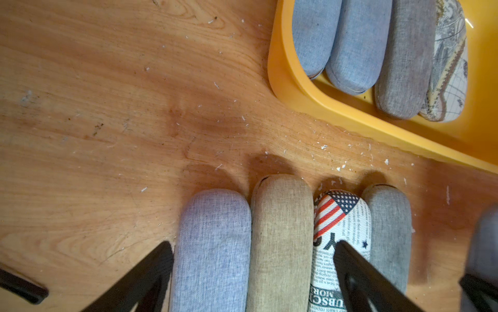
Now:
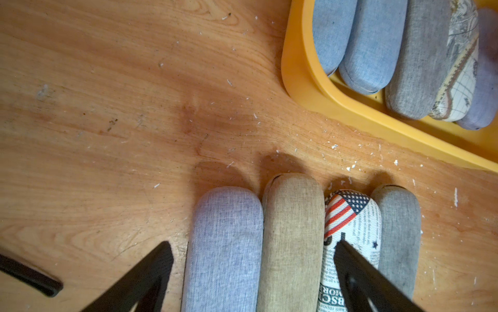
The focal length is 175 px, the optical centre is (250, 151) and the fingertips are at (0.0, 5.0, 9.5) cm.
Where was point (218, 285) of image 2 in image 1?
[205, 289]
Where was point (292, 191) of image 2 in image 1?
[280, 192]
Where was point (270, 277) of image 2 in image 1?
[258, 279]
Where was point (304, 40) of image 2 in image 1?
[283, 41]
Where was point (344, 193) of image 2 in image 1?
[334, 193]
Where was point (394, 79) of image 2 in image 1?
[382, 79]
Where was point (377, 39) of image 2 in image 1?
[362, 40]
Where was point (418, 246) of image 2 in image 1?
[409, 244]
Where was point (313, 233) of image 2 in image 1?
[302, 233]
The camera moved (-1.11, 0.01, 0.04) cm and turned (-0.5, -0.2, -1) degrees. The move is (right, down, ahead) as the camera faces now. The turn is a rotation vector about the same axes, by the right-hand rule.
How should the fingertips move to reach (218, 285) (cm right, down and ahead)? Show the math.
Same point in image 1: (205, 289)
Lens distortion: small
With the camera's turn undone = (205, 289) rotated by (0.5, 0.2, 1) degrees = (204, 286)
Shift in x = 204 - 218 = -14 px
Pixels from centre = 204 - 250 = -46 px
Depth = (focal length * move right - pixels from centre * move ahead) / shift = (175 * (-1.11) - (-46) * 0.04) / (-14) = (-194.25 - (-1.84)) / (-14) = -192.41 / (-14) = 13.7 cm
Right of the camera ~ -2.6 cm
Down from the camera ~ 9.9 cm
Offset = (right, down, depth) - fingertips = (-2.6, 9.9, 13.7) - (0.0, 5.0, 9.5) = (-2.6, 4.9, 4.2) cm
If I closed now, would that point be between the fingertips? no
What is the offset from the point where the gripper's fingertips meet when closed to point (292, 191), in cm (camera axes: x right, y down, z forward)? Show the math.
Same point in image 1: (280, 192)
Lens distortion: small
With the camera's turn undone = (280, 192) rotated by (0.5, 0.2, 1) degrees = (280, 191)
Shift in x = 280 - 292 = -12 px
Pixels from centre = 280 - 250 = 30 px
Depth = (focal length * move right - pixels from centre * move ahead) / shift = (175 * (-1.11) - 30 * 0.04) / (-12) = (-194.25 - 1.2) / (-12) = -195.45 / (-12) = 16.3 cm
Right of the camera ~ 3.9 cm
Down from the camera ~ 3.4 cm
Offset = (right, down, depth) - fingertips = (3.9, 3.4, 16.3) - (0.0, 5.0, 9.5) = (3.9, -1.6, 6.8) cm
If I closed now, would that point be between the fingertips? no
